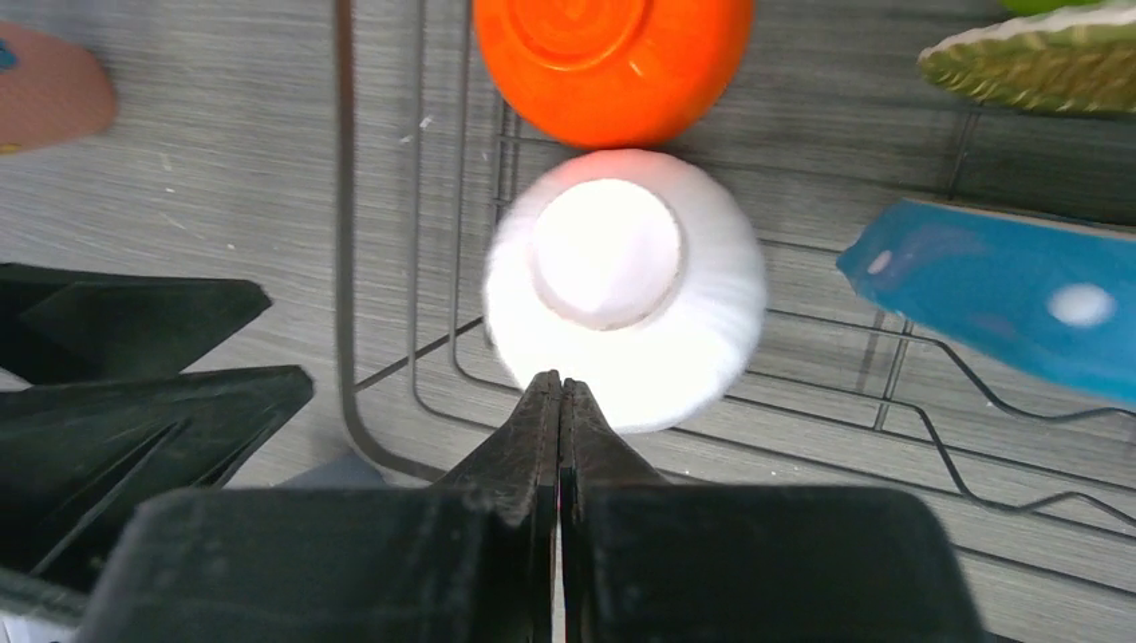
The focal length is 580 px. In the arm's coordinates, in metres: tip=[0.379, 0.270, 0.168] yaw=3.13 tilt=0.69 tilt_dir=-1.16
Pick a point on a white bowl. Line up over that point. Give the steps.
White bowl: at (624, 271)
Where the gripper would land: (615, 330)
Error right in the image ~ 0.002 m
Error up in the image ~ 0.020 m
Image right, in the arm's axes = (cos(yaw), sin(yaw)) = (cos(3.13), sin(3.13)) = (-1.000, 0.012)
Image up, in the arm's axes = (-sin(yaw), cos(yaw)) = (-0.012, -1.000)
Move = error right * image right + error up * image up = 0.002 * (-1.000, 0.012) + 0.020 * (-0.012, -1.000) = (-0.002, -0.020) m
Goal = tip + move = (0.379, 0.270) + (-0.002, -0.020) = (0.377, 0.250) m
Distance to move = sqrt((-0.002)**2 + (-0.020)**2) = 0.02010 m
Lined up before the move (within 0.02 m)? 0.02010 >= 0.02, so no
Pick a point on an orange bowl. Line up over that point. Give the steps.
Orange bowl: at (612, 70)
Where the gripper would land: (615, 330)
Error right in the image ~ -0.008 m
Error up in the image ~ 0.087 m
Image right, in the arm's axes = (cos(yaw), sin(yaw)) = (cos(3.13), sin(3.13)) = (-1.000, 0.012)
Image up, in the arm's axes = (-sin(yaw), cos(yaw)) = (-0.012, -1.000)
Move = error right * image right + error up * image up = -0.008 * (-1.000, 0.012) + 0.087 * (-0.012, -1.000) = (0.007, -0.087) m
Goal = tip + move = (0.379, 0.270) + (0.007, -0.087) = (0.386, 0.183) m
Distance to move = sqrt(0.007**2 + (-0.087)**2) = 0.087 m
Lined up before the move (within 0.02 m)? 0.087 >= 0.02, so no
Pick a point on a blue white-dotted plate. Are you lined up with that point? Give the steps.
Blue white-dotted plate: at (1016, 281)
Where the gripper would land: (615, 330)
Error right in the image ~ 0.095 m
Error up in the image ~ 0.034 m
Image right, in the arm's axes = (cos(yaw), sin(yaw)) = (cos(3.13), sin(3.13)) = (-1.000, 0.012)
Image up, in the arm's axes = (-sin(yaw), cos(yaw)) = (-0.012, -1.000)
Move = error right * image right + error up * image up = 0.095 * (-1.000, 0.012) + 0.034 * (-0.012, -1.000) = (-0.095, -0.033) m
Goal = tip + move = (0.379, 0.270) + (-0.095, -0.033) = (0.284, 0.237) m
Distance to move = sqrt((-0.095)**2 + (-0.033)**2) = 0.101 m
Lined up (within 0.02 m)? 0.101 >= 0.02, so no
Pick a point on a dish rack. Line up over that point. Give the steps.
Dish rack: at (866, 405)
Where the gripper would land: (615, 330)
Error right in the image ~ 0.101 m
Error up in the image ~ -0.055 m
Image right, in the arm's axes = (cos(yaw), sin(yaw)) = (cos(3.13), sin(3.13)) = (-1.000, 0.012)
Image up, in the arm's axes = (-sin(yaw), cos(yaw)) = (-0.012, -1.000)
Move = error right * image right + error up * image up = 0.101 * (-1.000, 0.012) + (-0.055) * (-0.012, -1.000) = (-0.100, 0.056) m
Goal = tip + move = (0.379, 0.270) + (-0.100, 0.056) = (0.279, 0.326) m
Distance to move = sqrt((-0.100)**2 + 0.056**2) = 0.115 m
Lined up before the move (within 0.02 m)? 0.115 >= 0.02, so no
